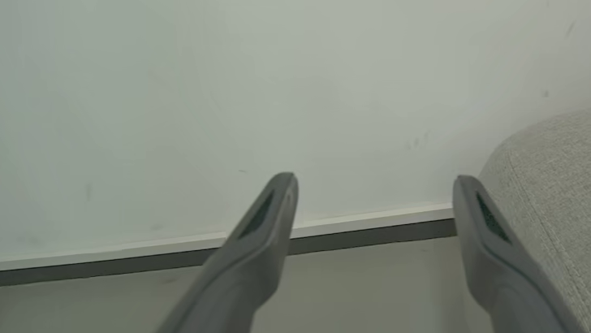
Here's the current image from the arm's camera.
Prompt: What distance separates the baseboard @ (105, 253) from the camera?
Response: 32.4 inches.

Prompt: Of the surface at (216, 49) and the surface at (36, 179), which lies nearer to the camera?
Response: The surface at (216, 49).

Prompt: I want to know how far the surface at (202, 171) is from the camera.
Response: 27.4 inches.

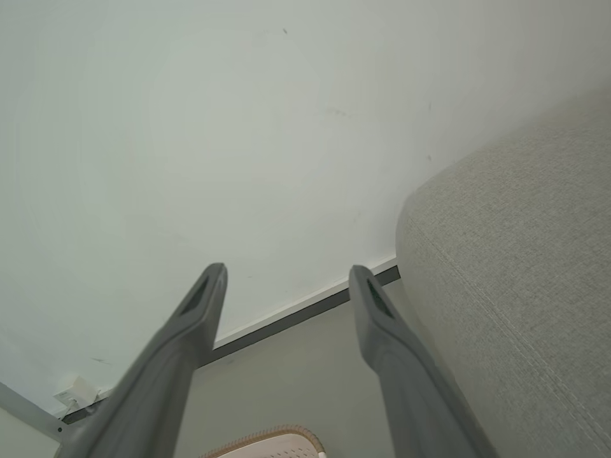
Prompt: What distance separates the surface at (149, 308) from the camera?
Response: 30.7 inches.

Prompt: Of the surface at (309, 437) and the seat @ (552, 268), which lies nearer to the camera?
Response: The seat @ (552, 268).

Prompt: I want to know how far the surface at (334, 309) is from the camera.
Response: 32.4 inches.

